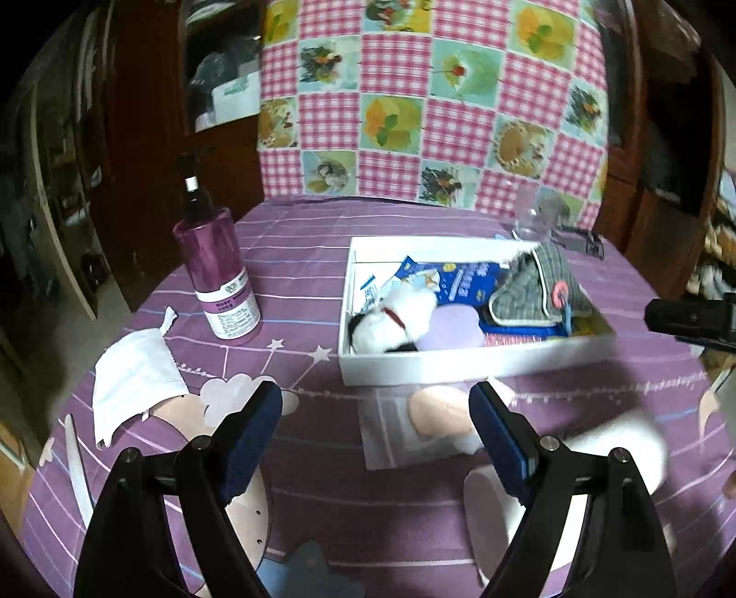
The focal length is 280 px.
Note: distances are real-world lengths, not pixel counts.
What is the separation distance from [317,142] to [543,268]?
0.49 metres

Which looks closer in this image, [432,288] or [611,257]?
[432,288]

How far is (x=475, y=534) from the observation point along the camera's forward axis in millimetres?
119

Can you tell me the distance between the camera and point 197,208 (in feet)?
0.62

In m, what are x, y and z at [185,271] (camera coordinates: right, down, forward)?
(-0.318, -0.063, 0.394)

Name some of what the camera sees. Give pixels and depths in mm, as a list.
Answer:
- purple bottle (215, 275): 217 mm
- plush toy (395, 321): 230 mm
- purple cloth (294, 258): 403 mm
- grey plaid pouch (537, 284): 226 mm
- white box (474, 363): 212 mm

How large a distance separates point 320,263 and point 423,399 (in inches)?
9.82

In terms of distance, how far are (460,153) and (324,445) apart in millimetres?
513

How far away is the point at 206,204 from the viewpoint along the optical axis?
19.3 centimetres

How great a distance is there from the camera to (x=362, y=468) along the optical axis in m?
0.17

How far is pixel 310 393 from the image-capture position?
0.23 metres

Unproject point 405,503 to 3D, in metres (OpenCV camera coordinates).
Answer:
(0.020, 0.129, 0.154)

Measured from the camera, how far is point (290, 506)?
0.15 m

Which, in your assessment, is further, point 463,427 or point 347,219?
point 347,219

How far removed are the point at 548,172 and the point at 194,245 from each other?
0.58 metres

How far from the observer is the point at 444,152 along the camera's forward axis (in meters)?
0.46

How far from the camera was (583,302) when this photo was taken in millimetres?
238
